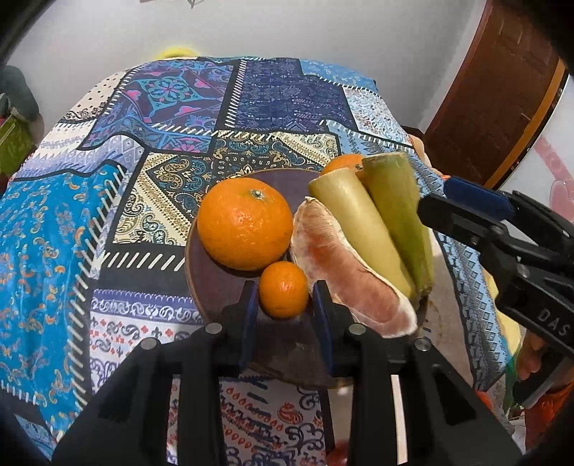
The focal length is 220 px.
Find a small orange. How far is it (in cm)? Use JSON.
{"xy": [283, 293], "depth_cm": 11.0}
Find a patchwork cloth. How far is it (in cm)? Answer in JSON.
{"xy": [98, 211], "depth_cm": 13.6}
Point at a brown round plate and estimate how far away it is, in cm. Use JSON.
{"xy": [286, 351], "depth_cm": 11.7}
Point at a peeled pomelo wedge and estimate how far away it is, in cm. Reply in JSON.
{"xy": [321, 250], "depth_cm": 13.7}
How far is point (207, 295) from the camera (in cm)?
12.2
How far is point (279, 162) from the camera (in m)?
0.24
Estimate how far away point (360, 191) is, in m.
0.14
